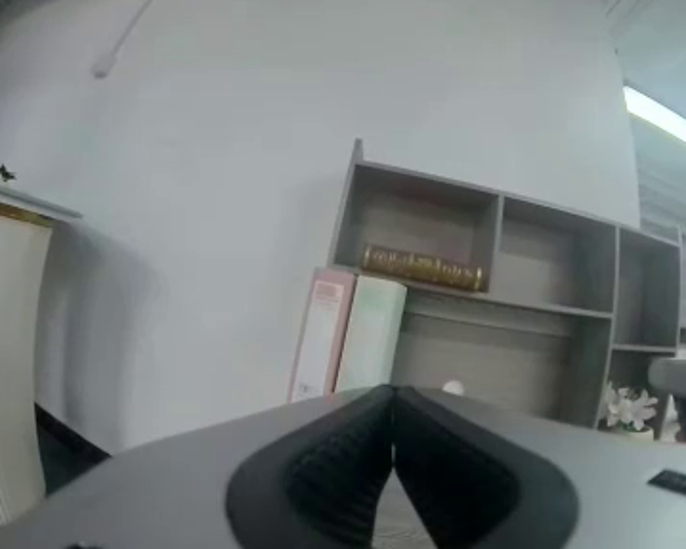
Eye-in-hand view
I need to know which of pixel (241, 115) and pixel (325, 375) is farther from the camera.
A. pixel (325, 375) B. pixel (241, 115)
B. pixel (241, 115)
I need to know which of pixel (587, 414) and pixel (419, 16) is farther from the camera.
A. pixel (587, 414) B. pixel (419, 16)
B. pixel (419, 16)
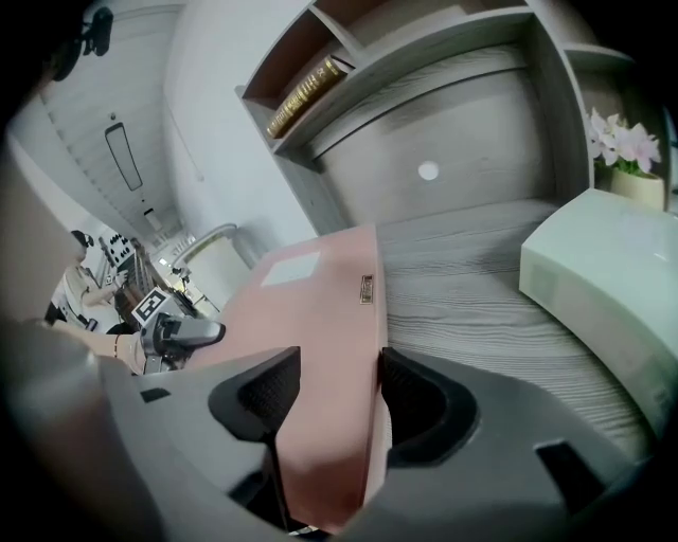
I need to know which of pixel (406, 317) and pixel (404, 279) is farther from the camera.
A. pixel (406, 317) B. pixel (404, 279)
B. pixel (404, 279)
I need to know which of pixel (423, 199) and pixel (274, 192) is farther from the camera.
A. pixel (274, 192) B. pixel (423, 199)
A. pixel (274, 192)
